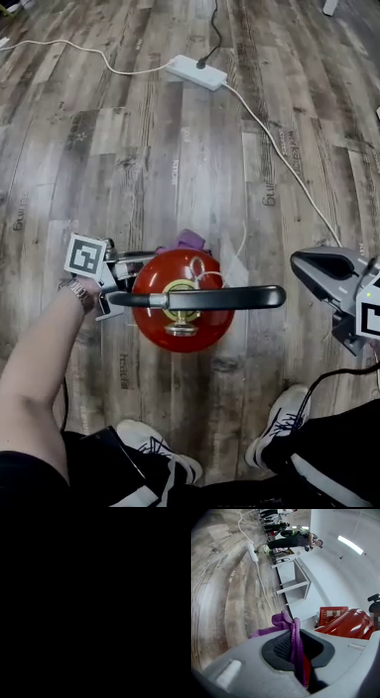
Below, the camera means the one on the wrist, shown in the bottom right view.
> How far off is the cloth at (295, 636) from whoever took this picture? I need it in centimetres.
Around 9 centimetres.
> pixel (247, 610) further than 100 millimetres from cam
Yes
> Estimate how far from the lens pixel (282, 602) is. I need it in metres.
Around 1.49 metres.
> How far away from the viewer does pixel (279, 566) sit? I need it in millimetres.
It's about 2805 millimetres away.
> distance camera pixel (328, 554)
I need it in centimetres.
Pixel (328, 554) sits about 201 centimetres away.
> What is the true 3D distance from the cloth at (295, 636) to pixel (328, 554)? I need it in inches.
Around 167 inches.
